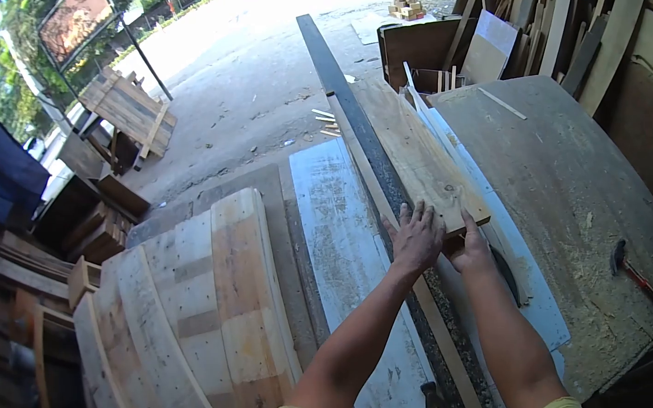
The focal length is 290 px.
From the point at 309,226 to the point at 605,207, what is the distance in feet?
2.735

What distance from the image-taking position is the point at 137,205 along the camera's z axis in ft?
7.441

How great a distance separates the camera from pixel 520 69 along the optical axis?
4.393 feet

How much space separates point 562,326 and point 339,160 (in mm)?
729

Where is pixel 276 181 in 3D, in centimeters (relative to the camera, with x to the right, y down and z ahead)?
(-14.8, -6.8, 84.3)

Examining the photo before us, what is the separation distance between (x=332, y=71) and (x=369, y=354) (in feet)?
3.424

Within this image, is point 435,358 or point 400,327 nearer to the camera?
point 435,358

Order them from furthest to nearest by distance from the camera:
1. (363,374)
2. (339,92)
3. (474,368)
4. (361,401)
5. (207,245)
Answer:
(339,92)
(207,245)
(361,401)
(474,368)
(363,374)

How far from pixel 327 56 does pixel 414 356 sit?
1203mm

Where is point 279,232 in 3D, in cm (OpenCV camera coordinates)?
(-12.2, 7.1, 72.8)

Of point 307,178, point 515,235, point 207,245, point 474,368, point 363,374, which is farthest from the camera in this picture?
point 307,178

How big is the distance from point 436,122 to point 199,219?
0.738 m

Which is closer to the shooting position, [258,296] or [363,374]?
[363,374]

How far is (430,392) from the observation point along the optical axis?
1.431 feet

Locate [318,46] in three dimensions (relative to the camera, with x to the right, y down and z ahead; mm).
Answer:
(-66, -771, 1255)

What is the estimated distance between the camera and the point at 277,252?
70.1cm

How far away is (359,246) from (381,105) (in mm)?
497

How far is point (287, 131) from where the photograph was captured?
2.199 m

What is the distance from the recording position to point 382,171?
0.734 metres

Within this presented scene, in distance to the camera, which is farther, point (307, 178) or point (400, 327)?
point (307, 178)

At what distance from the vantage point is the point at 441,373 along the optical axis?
0.446 meters

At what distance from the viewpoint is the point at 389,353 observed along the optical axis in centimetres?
51.7

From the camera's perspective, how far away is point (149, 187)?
2.396 m
